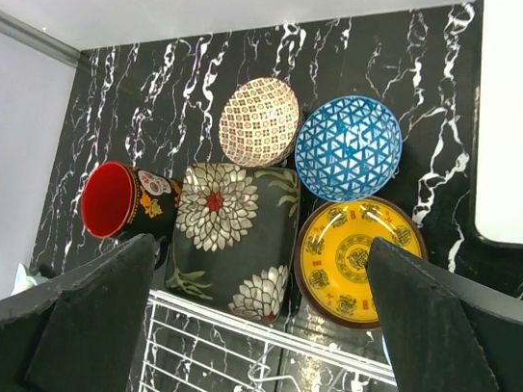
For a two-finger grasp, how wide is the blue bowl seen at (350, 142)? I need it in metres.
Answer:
I'd say 0.117 m.
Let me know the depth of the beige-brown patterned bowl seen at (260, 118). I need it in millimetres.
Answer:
About 470 mm.
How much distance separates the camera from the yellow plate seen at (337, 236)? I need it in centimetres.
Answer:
44.9 cm.
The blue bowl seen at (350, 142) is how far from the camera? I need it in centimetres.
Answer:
Close to 43.1 cm.
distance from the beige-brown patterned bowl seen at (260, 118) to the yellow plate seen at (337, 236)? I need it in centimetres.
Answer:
Around 17.2 cm, point to point.
